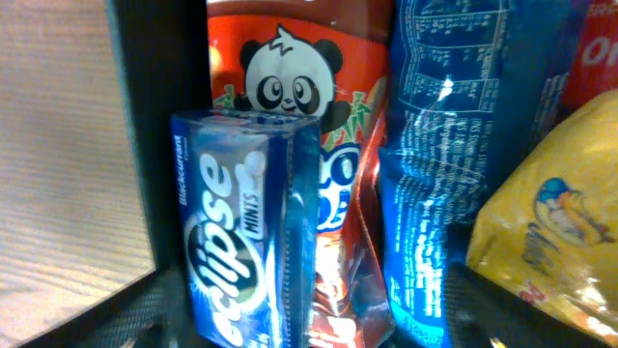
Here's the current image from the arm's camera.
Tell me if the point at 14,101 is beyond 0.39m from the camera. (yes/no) no
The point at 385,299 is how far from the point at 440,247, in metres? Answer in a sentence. The 3D distance between the point at 440,247 and the point at 385,299 comes to 0.037m.
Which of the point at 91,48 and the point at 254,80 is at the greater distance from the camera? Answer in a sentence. Between the point at 91,48 and the point at 254,80, the greater distance from the camera belongs to the point at 91,48.
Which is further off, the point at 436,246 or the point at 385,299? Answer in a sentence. In this photo, of the point at 436,246 and the point at 385,299, the more distant one is the point at 385,299.
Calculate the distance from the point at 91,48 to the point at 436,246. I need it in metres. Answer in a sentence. The actual distance between the point at 91,48 and the point at 436,246 is close to 0.181m.
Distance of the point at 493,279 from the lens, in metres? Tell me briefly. The point at 493,279 sits 0.077m from the camera.
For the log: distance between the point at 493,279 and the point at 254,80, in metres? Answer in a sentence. The Euclidean distance from the point at 493,279 to the point at 254,80 measures 0.081m.
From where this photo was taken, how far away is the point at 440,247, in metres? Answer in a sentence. Relative to the camera, the point at 440,247 sits at a depth of 0.090m.
